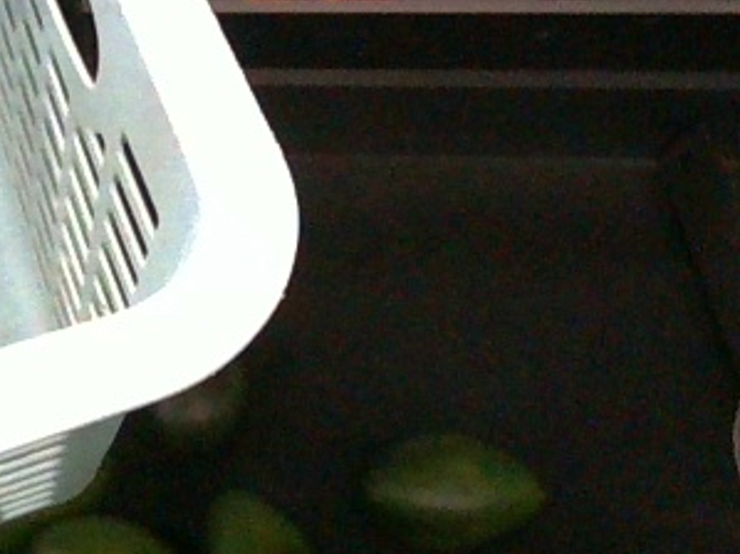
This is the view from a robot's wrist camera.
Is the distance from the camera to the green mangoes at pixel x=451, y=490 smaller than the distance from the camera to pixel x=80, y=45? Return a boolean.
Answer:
false
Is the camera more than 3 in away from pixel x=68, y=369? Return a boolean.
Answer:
true
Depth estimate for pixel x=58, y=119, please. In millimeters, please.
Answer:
275 mm
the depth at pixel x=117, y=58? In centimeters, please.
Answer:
20.7 cm
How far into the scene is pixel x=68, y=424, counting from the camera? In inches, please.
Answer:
5.9 in
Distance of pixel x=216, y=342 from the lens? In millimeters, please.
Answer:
161 mm
